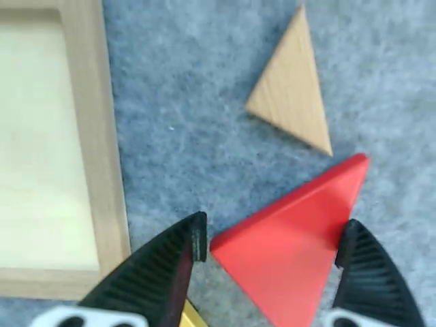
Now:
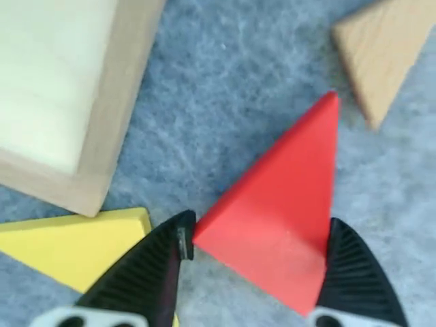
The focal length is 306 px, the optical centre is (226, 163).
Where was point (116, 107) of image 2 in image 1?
[109, 207]
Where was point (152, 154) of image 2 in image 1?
[155, 231]
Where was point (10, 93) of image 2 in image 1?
[32, 226]
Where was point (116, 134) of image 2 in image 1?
[117, 228]
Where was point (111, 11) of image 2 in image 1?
[79, 139]
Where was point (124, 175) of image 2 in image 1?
hidden
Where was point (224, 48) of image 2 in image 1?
[173, 129]
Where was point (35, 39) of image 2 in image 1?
[35, 180]
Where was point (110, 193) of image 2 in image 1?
hidden
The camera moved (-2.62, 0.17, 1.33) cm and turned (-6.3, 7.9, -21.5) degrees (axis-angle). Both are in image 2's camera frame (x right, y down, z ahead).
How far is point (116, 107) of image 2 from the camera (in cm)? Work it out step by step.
In image 1: (109, 207)
Lens distortion: small
With the camera's turn undone = (109, 207) rotated by (6.3, -7.9, 21.5) degrees = (56, 119)
Disparity in x = 56 − 116 = -60 px
Pixels from centre = 56 − 226 = -170 px
Depth = (focal length × move right − pixels from centre × move ahead) / disparity = (306 × (-2.62) − (-170) × 1.33) / (-60) = (-801.72 − (-226.1)) / (-60) = -575.62 / (-60) = 9.6 cm
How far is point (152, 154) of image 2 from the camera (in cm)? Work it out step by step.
In image 1: (155, 231)
Lens distortion: small
With the camera's turn undone = (155, 231) rotated by (6.3, -7.9, 21.5) degrees = (96, 160)
Disparity in x = 96 − 152 = -56 px
Pixels from centre = 96 − 226 = -130 px
Depth = (focal length × move right − pixels from centre × move ahead) / disparity = (306 × (-2.62) − (-130) × 1.33) / (-56) = (-801.72 − (-172.9)) / (-56) = -628.82 / (-56) = 11.2 cm
